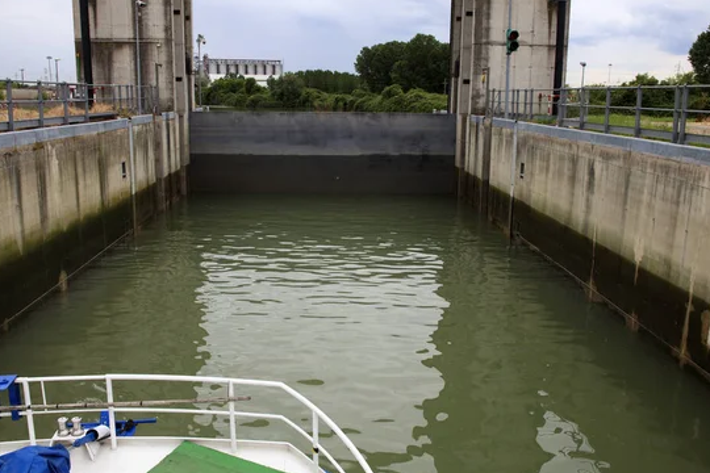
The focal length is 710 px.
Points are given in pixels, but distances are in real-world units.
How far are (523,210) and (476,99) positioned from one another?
884 centimetres

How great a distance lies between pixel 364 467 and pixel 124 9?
24.7 meters

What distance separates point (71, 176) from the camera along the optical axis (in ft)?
49.9

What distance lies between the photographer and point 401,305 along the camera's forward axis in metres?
12.9

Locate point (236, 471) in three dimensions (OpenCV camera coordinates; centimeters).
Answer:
(-93, 183, 554)

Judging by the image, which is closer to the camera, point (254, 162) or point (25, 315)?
point (25, 315)

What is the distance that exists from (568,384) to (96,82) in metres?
22.5

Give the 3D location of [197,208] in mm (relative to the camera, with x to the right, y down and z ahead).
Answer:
(-5466, -983, 24682)

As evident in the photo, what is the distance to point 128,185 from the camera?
2021cm

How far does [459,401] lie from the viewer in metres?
8.95

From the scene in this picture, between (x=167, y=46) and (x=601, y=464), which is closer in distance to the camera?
(x=601, y=464)

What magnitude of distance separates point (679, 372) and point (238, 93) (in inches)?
2684

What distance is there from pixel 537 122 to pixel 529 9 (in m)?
7.29

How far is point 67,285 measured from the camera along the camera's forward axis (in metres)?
13.9

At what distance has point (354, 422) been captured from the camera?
27.2 ft

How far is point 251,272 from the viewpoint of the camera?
50.2ft

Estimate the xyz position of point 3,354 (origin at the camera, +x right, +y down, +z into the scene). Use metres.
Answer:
(-5.08, 1.70, 10.19)

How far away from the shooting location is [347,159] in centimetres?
3023

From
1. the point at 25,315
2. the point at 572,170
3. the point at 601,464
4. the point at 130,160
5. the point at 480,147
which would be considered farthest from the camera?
the point at 480,147

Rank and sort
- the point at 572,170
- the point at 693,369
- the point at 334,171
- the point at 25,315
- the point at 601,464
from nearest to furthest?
the point at 601,464
the point at 693,369
the point at 25,315
the point at 572,170
the point at 334,171

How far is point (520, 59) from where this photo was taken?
26678mm

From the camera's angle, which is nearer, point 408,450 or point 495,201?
point 408,450

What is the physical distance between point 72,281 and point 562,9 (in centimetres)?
1997
